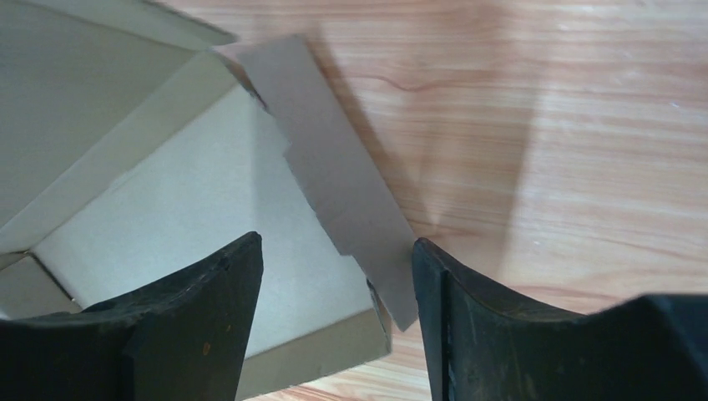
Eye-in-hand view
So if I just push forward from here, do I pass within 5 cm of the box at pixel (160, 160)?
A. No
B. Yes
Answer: A
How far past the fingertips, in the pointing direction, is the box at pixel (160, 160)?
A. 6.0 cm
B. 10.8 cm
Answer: A
